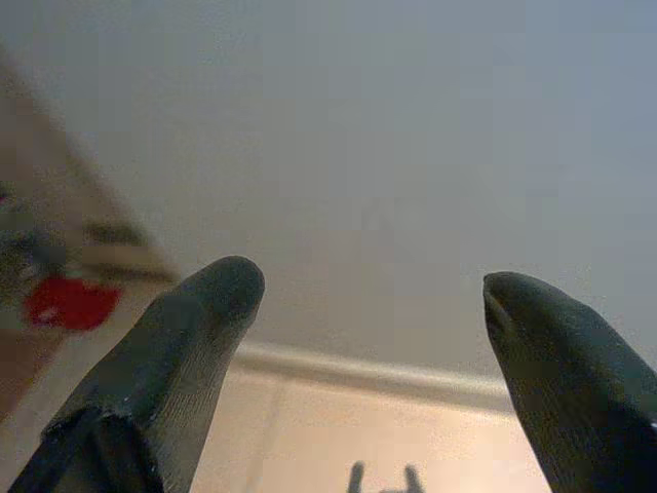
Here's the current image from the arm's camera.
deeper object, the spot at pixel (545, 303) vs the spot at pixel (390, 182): the spot at pixel (390, 182)
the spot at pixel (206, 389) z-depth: 8 cm
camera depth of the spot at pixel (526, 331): 8 cm
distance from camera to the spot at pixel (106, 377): 6 cm
